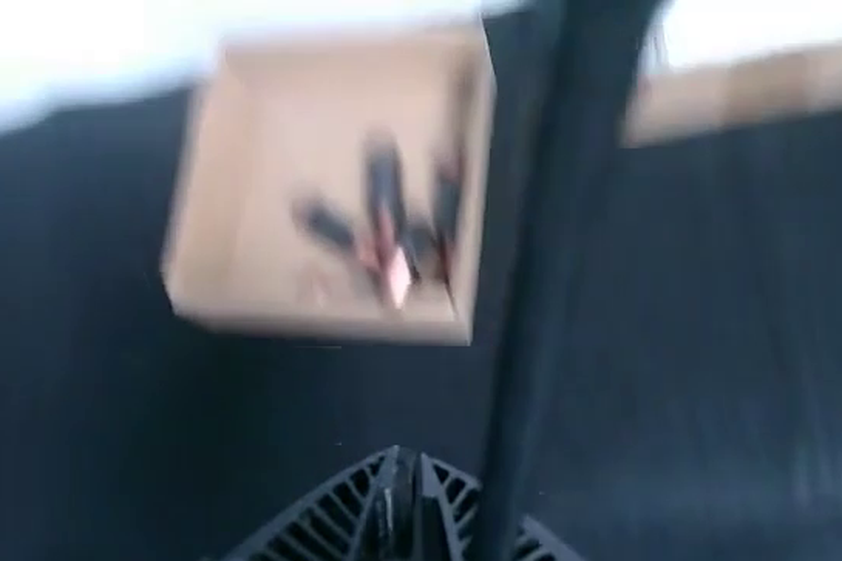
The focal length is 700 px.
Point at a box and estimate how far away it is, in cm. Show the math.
Location: (319, 323)
Edges: (316, 336), (340, 32)
Apparent size = √((340 - 316)² + (336 - 32)²) = 305 px
Real size ≈ 17.2 cm
Depth = focal length · real size / apparent size = 700 · 17.2 / 305 = 39.5 cm
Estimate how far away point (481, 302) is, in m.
0.37
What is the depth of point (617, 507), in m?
0.34
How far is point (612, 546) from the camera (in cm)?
33.1
